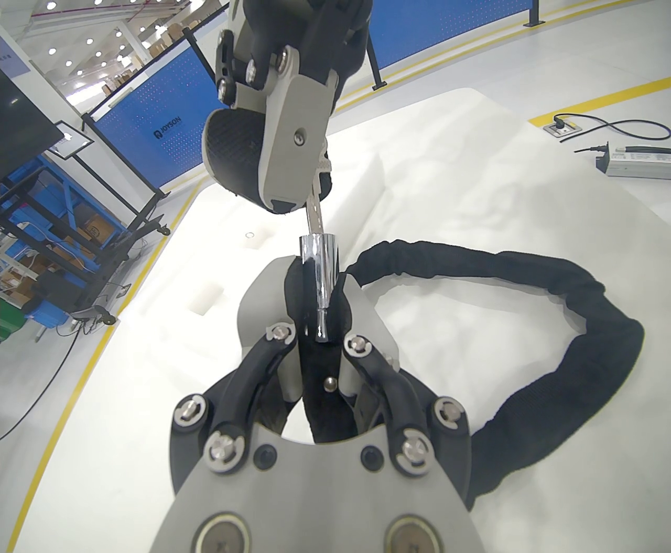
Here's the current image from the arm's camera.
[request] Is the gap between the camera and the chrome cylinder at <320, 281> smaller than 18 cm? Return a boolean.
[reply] true
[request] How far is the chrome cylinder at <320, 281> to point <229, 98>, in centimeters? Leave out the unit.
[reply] 8.8
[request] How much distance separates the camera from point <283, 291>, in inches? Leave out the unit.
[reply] 3.9
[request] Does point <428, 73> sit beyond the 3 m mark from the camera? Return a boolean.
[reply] false
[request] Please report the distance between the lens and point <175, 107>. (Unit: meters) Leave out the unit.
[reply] 2.496
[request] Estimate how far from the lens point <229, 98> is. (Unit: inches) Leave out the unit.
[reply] 4.1
